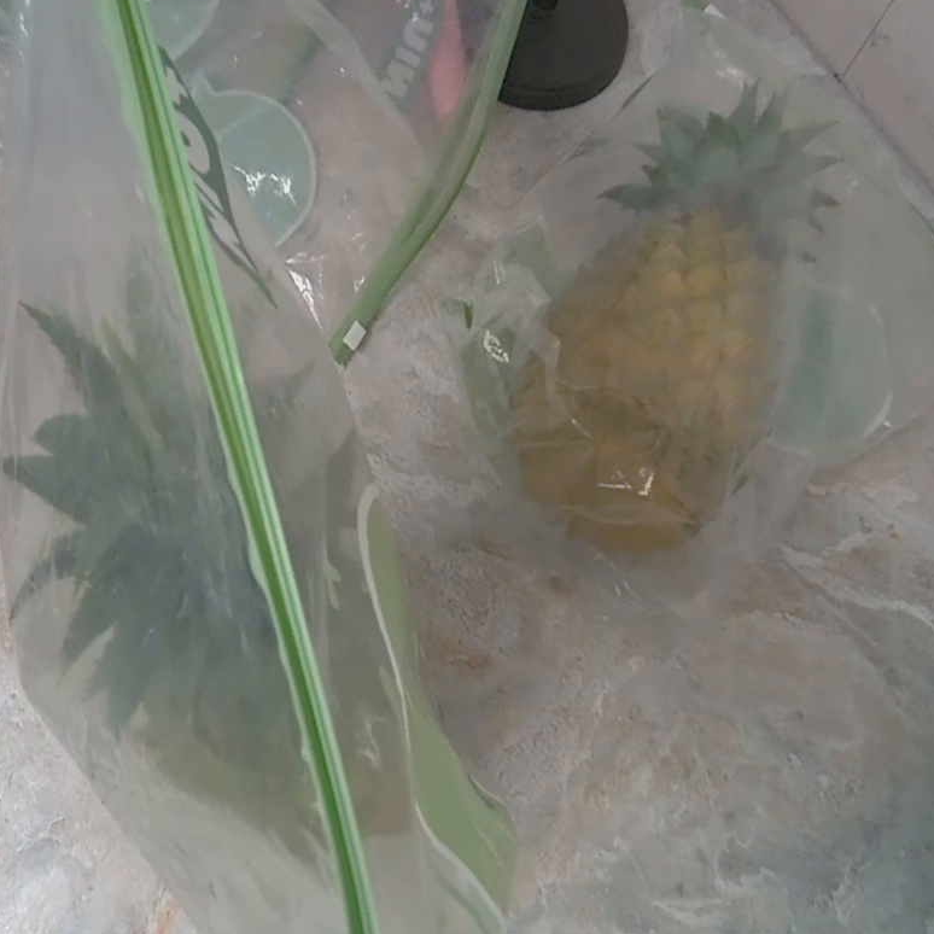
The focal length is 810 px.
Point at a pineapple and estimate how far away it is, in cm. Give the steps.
Location: (646, 393)
Edges: (579, 274), (780, 356)
Apparent span = sqrt((780 - 579)**2 + (356 - 274)**2) = 217 px
Real span ~ 10.0 cm
Distance from the camera = focal length * real span / apparent span = 810 * 10.0 / 217 = 37.3 cm
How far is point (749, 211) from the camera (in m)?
0.41
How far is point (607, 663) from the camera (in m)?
0.42
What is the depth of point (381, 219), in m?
0.51
